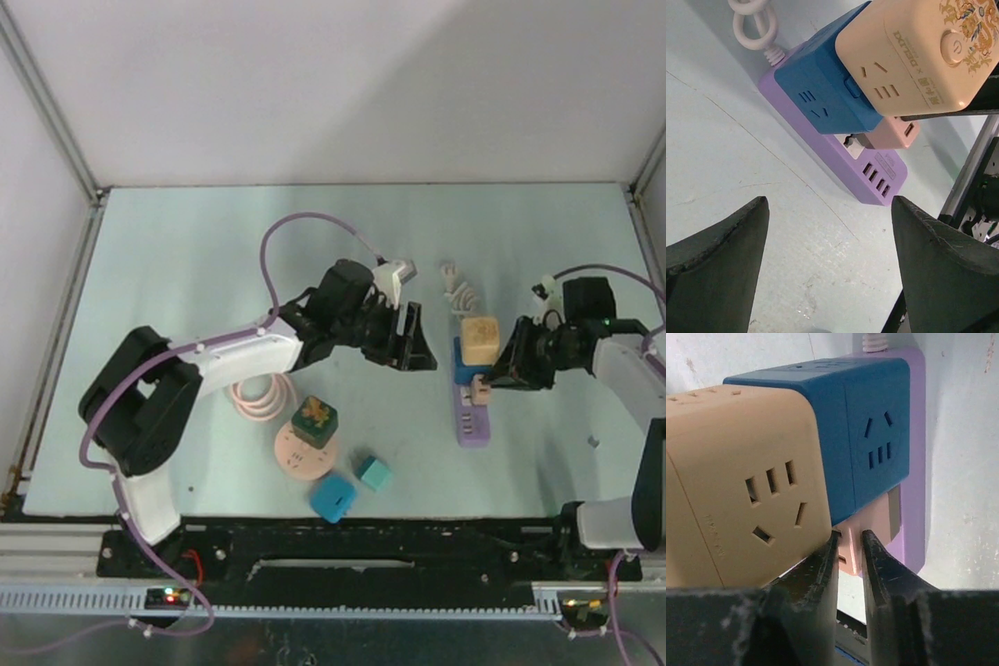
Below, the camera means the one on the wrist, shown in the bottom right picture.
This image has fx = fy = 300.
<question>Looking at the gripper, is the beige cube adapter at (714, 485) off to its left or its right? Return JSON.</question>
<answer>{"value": "left"}</answer>
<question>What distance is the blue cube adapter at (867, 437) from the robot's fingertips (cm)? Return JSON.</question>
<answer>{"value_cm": 5.1}</answer>
